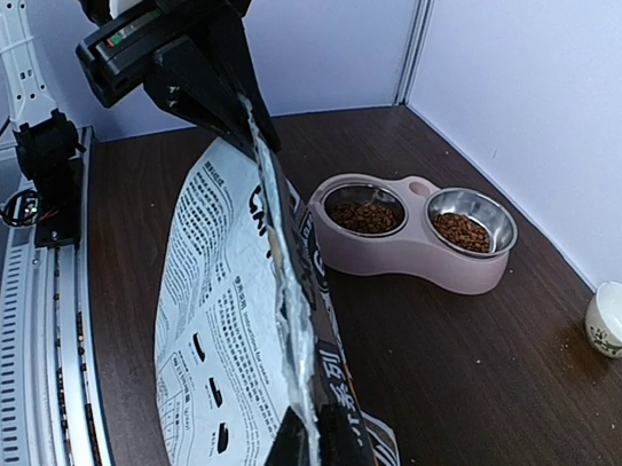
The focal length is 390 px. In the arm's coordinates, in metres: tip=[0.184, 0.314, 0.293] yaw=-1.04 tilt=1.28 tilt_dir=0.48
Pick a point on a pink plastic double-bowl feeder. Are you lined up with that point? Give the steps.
Pink plastic double-bowl feeder: pixel (412, 249)
Going straight down, the gripper lands at: (316, 419)
Gap right in the image ≈ 0.162 m
Gap up in the image ≈ 0.303 m
Image right, in the arm's axes = (cos(yaw), sin(yaw)) = (cos(-1.04), sin(-1.04)) = (0.506, -0.862)
Image up, in the arm's axes = (-sin(yaw), cos(yaw)) = (0.862, 0.506)
Move = gap right · image right + gap up · image up = 0.162 · (0.506, -0.862) + 0.303 · (0.862, 0.506) = (0.343, 0.014) m
Goal = tip + move = (0.184, 0.314) + (0.343, 0.014) = (0.527, 0.328) m
Length of the move = √(0.343² + 0.014²) = 0.343 m
Lined up (within 0.02 m)? 0.343 ≥ 0.02, so no
